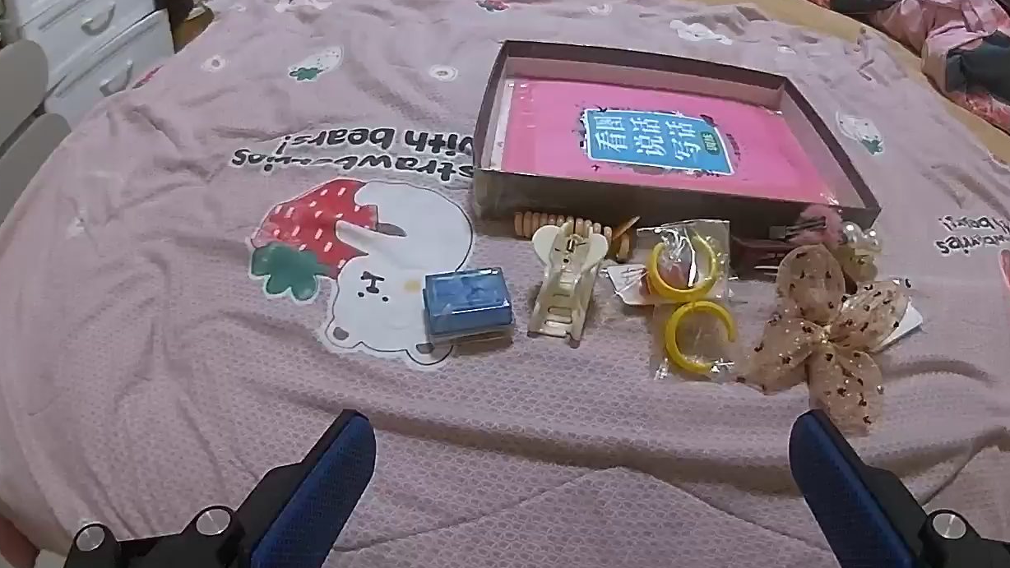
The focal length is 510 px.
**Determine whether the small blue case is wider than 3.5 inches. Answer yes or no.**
No.

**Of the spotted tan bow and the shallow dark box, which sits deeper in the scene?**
Farther: the shallow dark box

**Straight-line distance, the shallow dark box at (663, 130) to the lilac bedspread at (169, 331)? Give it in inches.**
It's about 16.3 inches.

